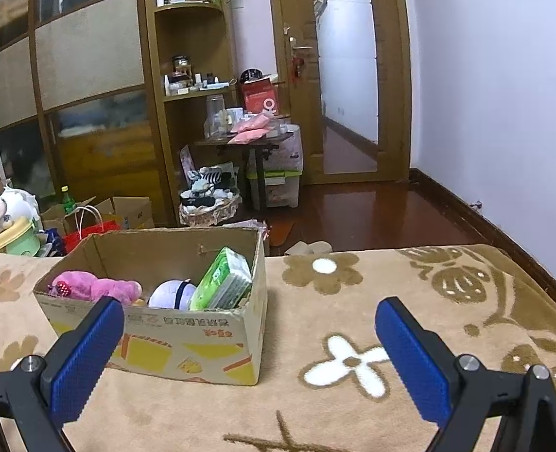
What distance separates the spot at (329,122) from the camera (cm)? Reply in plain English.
The spot at (329,122) has a depth from the camera of 192.6 cm.
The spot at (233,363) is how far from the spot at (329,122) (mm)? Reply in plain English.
The estimated distance from the spot at (233,363) to the spot at (329,122) is 1900 mm.
